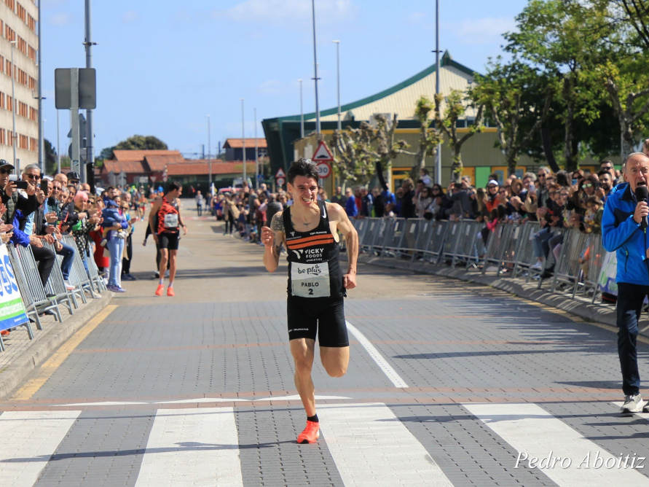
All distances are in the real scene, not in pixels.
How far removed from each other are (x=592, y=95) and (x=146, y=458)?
44.1 metres

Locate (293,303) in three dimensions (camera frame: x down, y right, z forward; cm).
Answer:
(39, -20, 744)

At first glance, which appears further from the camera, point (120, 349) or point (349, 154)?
point (349, 154)

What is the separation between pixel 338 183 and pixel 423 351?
56613 millimetres

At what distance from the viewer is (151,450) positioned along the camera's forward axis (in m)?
7.12

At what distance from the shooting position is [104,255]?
71.4ft

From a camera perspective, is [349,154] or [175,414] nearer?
[175,414]

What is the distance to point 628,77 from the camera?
4268cm

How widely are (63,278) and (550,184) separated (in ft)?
26.7

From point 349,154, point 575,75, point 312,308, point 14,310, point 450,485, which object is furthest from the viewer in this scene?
point 349,154

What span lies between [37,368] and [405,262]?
1726 centimetres

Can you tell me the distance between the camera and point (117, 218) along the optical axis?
21364mm

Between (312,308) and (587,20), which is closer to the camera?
(312,308)

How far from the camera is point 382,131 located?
50.8 meters

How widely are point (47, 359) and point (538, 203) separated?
10425 mm

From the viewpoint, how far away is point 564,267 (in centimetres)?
1755

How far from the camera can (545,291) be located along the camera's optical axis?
1803 centimetres

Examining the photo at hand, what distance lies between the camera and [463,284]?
71.4ft

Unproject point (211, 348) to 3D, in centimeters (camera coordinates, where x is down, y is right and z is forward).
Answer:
(114, -122, 1244)

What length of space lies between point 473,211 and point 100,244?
8114 mm

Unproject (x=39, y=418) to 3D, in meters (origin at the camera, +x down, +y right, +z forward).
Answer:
(1.26, -2.05, 8.30)

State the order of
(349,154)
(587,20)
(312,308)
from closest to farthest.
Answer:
(312,308)
(587,20)
(349,154)

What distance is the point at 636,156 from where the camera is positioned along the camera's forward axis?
27.2 feet
